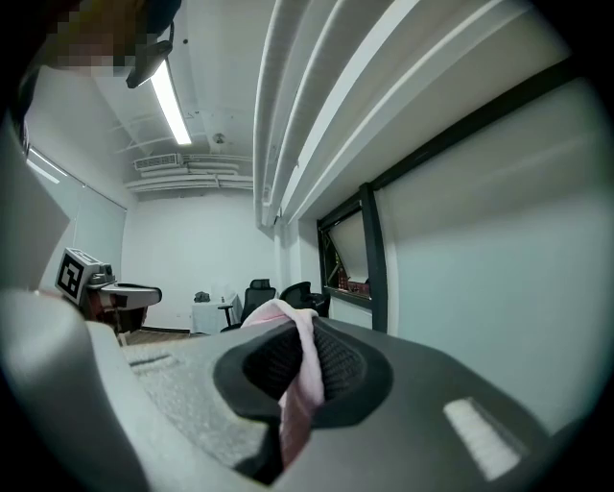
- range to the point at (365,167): 82.7 centimetres
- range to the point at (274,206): 181.0 centimetres
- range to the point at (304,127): 71.4 centimetres
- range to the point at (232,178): 232.3 centimetres
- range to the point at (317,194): 126.4 centimetres
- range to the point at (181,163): 191.3 centimetres
